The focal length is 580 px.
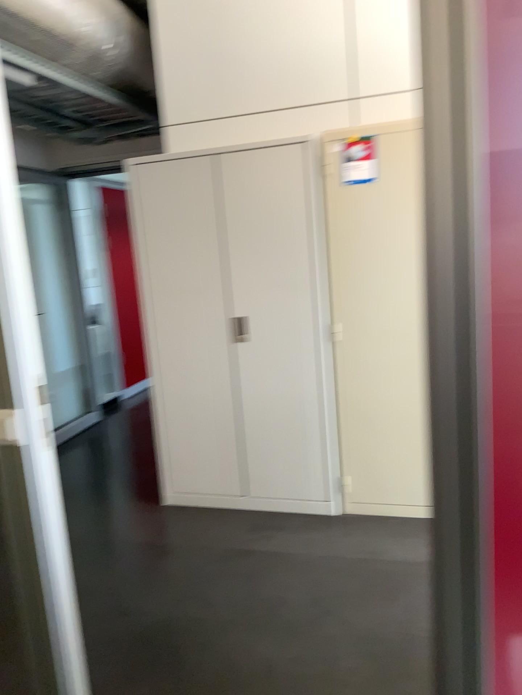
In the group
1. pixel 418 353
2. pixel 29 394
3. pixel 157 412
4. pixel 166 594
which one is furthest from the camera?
pixel 157 412

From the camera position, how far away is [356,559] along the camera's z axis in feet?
8.36

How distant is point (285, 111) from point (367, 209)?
2.98 ft

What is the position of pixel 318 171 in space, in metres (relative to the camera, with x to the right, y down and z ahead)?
(0.26, -0.82, 2.73)

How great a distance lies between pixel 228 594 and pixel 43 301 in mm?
3212

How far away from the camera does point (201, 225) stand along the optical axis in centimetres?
294

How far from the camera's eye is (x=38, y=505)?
4.63 ft

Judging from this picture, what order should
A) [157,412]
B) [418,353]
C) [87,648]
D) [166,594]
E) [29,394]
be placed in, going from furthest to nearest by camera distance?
[157,412], [418,353], [166,594], [87,648], [29,394]

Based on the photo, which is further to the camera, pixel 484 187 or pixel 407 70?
pixel 407 70

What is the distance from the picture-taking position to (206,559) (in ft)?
8.66

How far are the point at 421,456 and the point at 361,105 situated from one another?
187cm

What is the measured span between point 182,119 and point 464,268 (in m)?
2.77

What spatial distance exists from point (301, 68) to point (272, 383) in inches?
67.8

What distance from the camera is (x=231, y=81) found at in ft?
10.7

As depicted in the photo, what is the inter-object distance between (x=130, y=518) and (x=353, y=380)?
1.41 metres

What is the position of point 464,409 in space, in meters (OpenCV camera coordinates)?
(0.38, 0.12, 1.10)

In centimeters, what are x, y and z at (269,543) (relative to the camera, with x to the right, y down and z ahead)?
(3, 94, 274)

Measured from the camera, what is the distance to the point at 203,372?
308cm

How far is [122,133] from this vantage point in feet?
14.1

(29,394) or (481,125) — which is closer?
(481,125)

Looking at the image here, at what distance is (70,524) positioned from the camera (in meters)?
3.08

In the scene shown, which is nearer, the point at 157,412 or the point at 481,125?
the point at 481,125

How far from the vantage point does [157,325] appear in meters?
3.09
